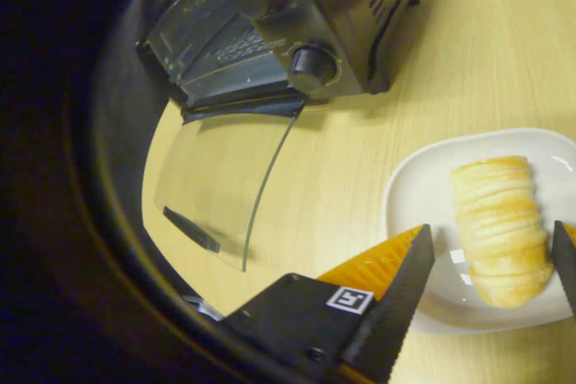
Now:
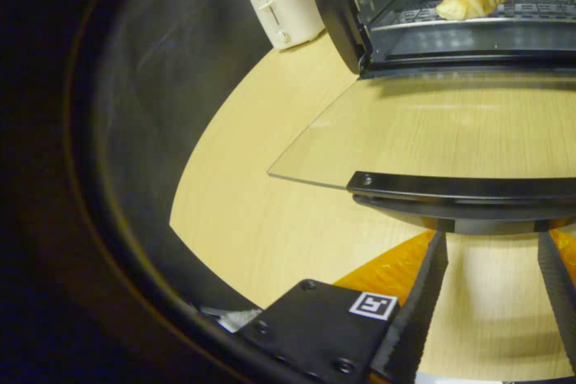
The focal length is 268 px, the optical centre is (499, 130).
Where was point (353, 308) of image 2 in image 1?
on the gripper
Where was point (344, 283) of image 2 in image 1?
on the gripper
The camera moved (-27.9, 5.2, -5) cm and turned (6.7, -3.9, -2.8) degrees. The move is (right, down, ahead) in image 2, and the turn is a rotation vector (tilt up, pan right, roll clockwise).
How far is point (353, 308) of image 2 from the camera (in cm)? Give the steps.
Same point in image 1: it moves with the camera, so can't triangulate
Estimated depth: about 5.5 cm
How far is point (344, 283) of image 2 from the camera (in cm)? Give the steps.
Same point in image 1: it moves with the camera, so can't triangulate
Estimated depth: about 7.3 cm
